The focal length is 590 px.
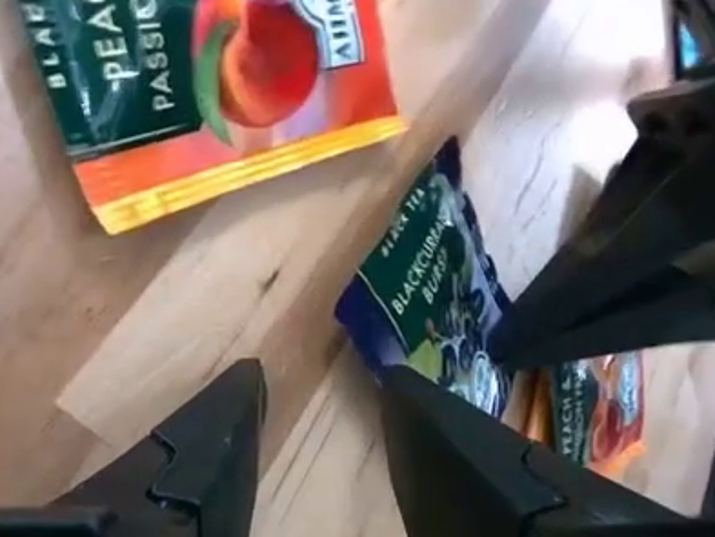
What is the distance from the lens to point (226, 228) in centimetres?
11.0

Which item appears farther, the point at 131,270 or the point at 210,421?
the point at 131,270

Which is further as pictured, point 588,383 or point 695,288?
point 588,383

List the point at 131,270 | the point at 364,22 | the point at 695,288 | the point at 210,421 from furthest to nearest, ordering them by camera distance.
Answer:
the point at 695,288 → the point at 364,22 → the point at 131,270 → the point at 210,421

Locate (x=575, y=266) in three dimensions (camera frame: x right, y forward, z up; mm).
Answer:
(55, 161, 0)

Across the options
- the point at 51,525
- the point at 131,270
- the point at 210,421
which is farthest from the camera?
the point at 131,270

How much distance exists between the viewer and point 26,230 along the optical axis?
0.08m

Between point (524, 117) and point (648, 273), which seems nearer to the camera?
point (648, 273)

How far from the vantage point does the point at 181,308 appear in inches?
4.05

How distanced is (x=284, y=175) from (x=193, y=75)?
28mm

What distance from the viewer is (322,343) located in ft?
0.42

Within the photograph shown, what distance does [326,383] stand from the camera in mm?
131

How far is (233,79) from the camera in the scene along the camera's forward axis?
10.7cm

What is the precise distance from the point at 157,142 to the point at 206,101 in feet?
0.04

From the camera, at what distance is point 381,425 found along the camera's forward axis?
0.14 meters

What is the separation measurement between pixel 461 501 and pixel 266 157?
0.231ft

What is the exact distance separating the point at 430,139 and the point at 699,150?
6.0 centimetres

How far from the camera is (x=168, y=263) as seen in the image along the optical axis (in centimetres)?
10.1

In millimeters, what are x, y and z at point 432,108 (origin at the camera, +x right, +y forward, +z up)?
(19, 160, 42)

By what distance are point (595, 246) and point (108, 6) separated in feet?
0.41

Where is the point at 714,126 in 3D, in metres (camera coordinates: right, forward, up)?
(0.078, 0.142, 0.031)

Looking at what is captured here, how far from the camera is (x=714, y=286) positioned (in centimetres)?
15.3

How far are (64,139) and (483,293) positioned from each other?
11.8 centimetres
